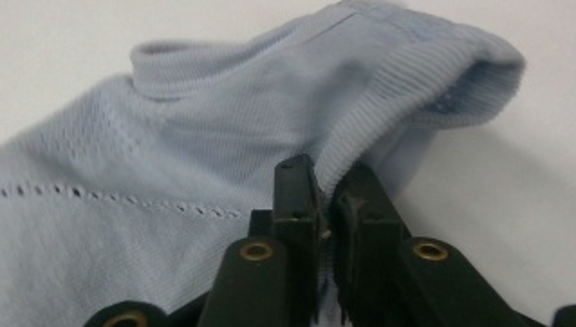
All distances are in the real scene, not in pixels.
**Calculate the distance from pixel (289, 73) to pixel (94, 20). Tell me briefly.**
Estimated: 12.1 cm.

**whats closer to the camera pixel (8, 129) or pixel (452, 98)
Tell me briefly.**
Pixel (452, 98), I think.

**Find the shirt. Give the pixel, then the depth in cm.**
(125, 224), 13.6 cm

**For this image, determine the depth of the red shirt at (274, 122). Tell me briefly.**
I can't find the red shirt in this picture.

